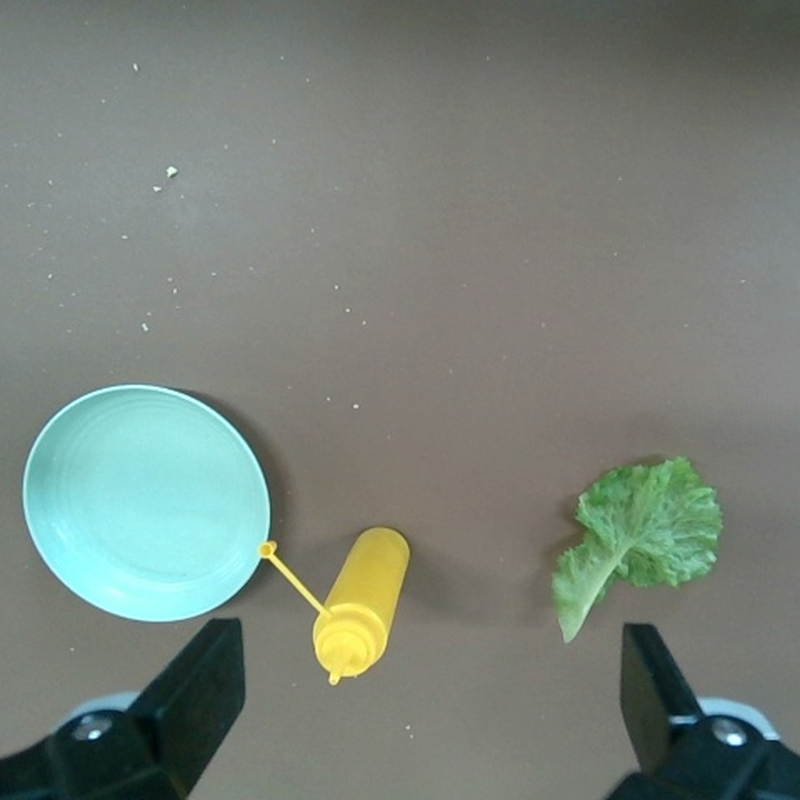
### Sweeping your eyes across this photo in one direction, from which side, right or left, should you start so that the bottle @ <352, 629> is seen before the leaf?
Left

### If a robot that mixes up left and right were told to grab the one on the right in this view, which of the leaf or the bottle @ <352, 629> would it grab?
The bottle

